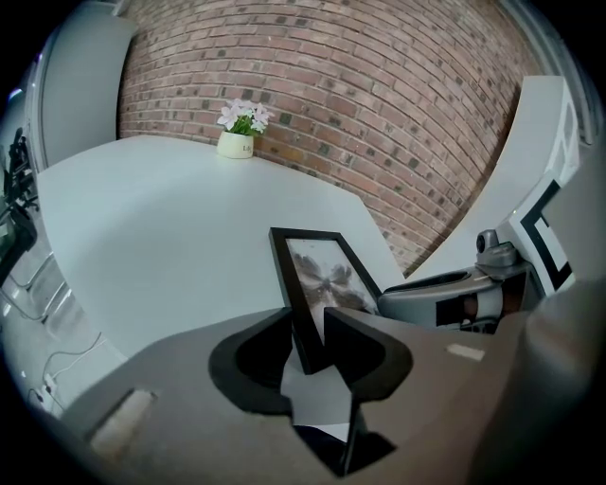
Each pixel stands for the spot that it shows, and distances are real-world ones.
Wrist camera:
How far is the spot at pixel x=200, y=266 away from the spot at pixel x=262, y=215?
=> 4.7 in
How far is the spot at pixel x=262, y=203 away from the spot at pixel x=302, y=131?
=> 15.8 in
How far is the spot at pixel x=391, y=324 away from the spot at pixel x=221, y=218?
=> 8.2 in
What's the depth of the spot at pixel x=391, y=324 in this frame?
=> 2.6 in
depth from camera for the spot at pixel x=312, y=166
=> 20.8 in
